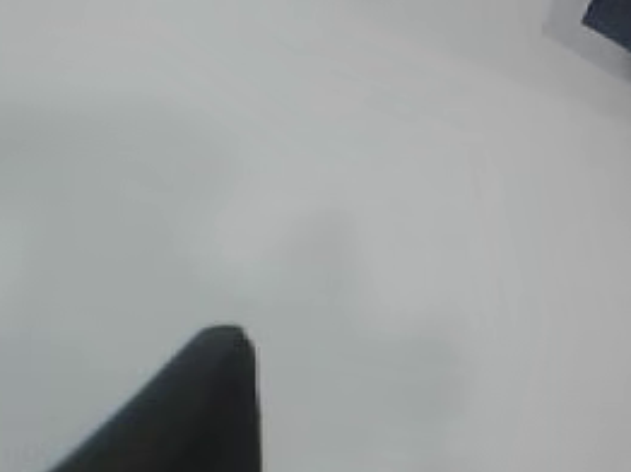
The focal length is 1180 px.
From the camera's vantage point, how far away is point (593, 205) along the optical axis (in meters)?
0.410

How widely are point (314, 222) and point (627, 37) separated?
12.7cm

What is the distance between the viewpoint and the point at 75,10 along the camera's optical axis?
1.579 feet

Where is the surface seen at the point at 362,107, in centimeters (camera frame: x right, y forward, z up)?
(1.7, 44.2, 4.8)

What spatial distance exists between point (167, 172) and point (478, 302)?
0.123 m

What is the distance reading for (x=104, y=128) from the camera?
0.450 meters

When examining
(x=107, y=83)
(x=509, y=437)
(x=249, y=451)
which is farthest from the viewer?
(x=107, y=83)

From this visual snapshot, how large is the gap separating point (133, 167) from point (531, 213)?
14.4 cm

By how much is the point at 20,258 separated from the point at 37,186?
0.029 metres

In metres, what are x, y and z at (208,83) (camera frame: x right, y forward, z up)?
(-0.041, 0.456, 0.058)

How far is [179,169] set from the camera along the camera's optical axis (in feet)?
1.435

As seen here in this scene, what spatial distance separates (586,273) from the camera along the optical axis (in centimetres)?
39.7

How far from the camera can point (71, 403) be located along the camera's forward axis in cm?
39.8

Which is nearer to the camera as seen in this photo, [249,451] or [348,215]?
[249,451]

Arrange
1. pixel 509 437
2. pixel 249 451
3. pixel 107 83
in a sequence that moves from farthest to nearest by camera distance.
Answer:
pixel 107 83
pixel 509 437
pixel 249 451

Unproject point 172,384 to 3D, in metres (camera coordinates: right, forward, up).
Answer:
(-0.012, 0.108, -0.013)

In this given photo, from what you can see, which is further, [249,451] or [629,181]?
[629,181]

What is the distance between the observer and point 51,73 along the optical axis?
1.530 feet

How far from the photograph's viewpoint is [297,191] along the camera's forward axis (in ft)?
1.401

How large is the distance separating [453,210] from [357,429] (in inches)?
3.32

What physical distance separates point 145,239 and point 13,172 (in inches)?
2.32

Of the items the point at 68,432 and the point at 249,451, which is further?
the point at 68,432

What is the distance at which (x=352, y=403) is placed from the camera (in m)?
0.385
